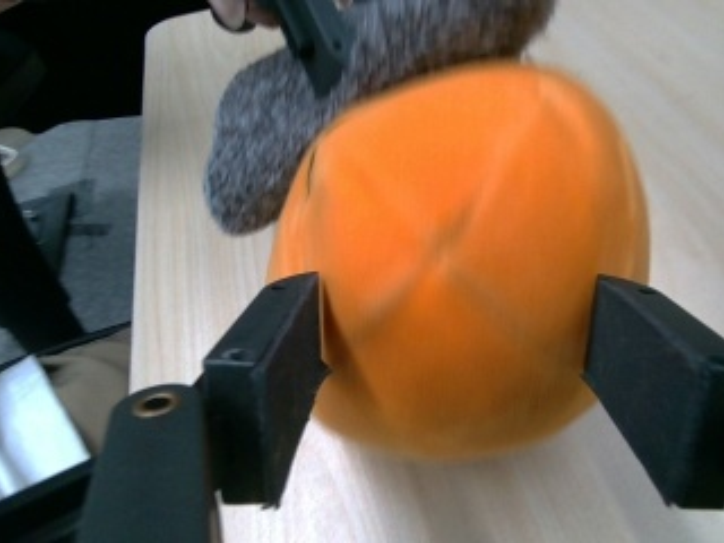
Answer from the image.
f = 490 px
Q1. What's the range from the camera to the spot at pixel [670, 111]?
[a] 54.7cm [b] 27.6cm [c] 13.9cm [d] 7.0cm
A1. [b] 27.6cm

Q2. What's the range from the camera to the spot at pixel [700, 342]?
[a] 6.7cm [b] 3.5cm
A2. [a] 6.7cm

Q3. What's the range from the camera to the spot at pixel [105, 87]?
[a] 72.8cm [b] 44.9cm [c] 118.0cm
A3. [c] 118.0cm

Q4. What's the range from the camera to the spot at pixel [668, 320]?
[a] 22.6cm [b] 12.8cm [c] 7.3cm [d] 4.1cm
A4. [c] 7.3cm

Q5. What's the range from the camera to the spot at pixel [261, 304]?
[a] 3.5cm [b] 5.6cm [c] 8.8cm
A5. [c] 8.8cm

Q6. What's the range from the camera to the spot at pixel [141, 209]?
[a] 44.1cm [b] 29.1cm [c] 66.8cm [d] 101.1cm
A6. [b] 29.1cm

